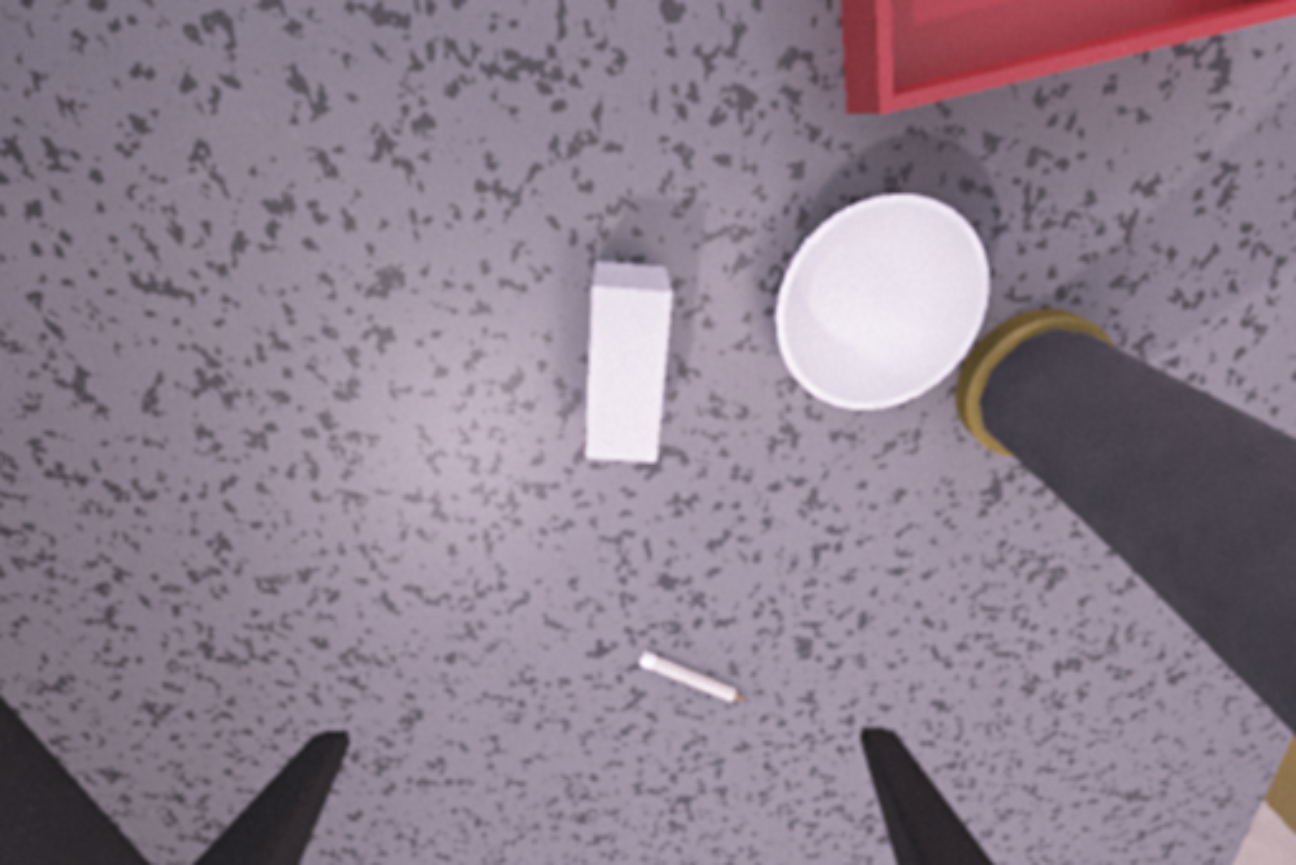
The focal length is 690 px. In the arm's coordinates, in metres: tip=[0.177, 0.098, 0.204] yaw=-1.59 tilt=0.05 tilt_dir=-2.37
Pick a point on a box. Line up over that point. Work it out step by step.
Box: at (627, 361)
Spot straight below the gripper: (615, 350)
Offset right in the image: about 0.006 m
Offset up in the image: about -0.006 m
Image right, in the arm's axes = (cos(yaw), sin(yaw)) = (cos(-1.59), sin(-1.59)) = (-0.019, -1.000)
Image up, in the arm's axes = (-sin(yaw), cos(yaw)) = (1.000, -0.019)
Move = offset right * image right + offset up * image up = 0.006 * (-0.019, -1.000) + (-0.006) * (1.000, -0.019) = (-0.006, -0.006) m
Goal = tip + move = (0.177, 0.098) + (-0.006, -0.006) = (0.171, 0.092) m
Length of the move = sqrt((-0.006)^2 + (-0.006)^2) = 0.008 m
Already lined up (within 0.02 m)? 0.008 < 0.02, so yes
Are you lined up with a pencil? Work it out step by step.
Pencil: at (688, 676)
Spot straight below the gripper: (615, 350)
Offset right in the image: about 0.046 m
Offset up in the image: about -0.276 m
Image right, in the arm's axes = (cos(yaw), sin(yaw)) = (cos(-1.59), sin(-1.59)) = (-0.019, -1.000)
Image up, in the arm's axes = (-sin(yaw), cos(yaw)) = (1.000, -0.019)
Move = offset right * image right + offset up * image up = 0.046 * (-0.019, -1.000) + (-0.276) * (1.000, -0.019) = (-0.277, -0.041) m
Goal = tip + move = (0.177, 0.098) + (-0.277, -0.041) = (-0.100, 0.057) m
Length of the move = sqrt((-0.277)^2 + (-0.041)^2) = 0.280 m
Lined up (within 0.02 m)? 0.280 >= 0.02, so no
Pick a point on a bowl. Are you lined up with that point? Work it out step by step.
Bowl: at (881, 300)
Spot straight below the gripper: (615, 350)
Offset right in the image: about 0.154 m
Offset up in the image: about 0.008 m
Image right, in the arm's axes = (cos(yaw), sin(yaw)) = (cos(-1.59), sin(-1.59)) = (-0.019, -1.000)
Image up, in the arm's axes = (-sin(yaw), cos(yaw)) = (1.000, -0.019)
Move = offset right * image right + offset up * image up = 0.154 * (-0.019, -1.000) + 0.008 * (1.000, -0.019) = (0.005, -0.154) m
Goal = tip + move = (0.177, 0.098) + (0.005, -0.154) = (0.182, -0.056) m
Length of the move = sqrt(0.005^2 + (-0.154)^2) = 0.154 m
Lined up (within 0.02 m)? 0.154 >= 0.02, so no
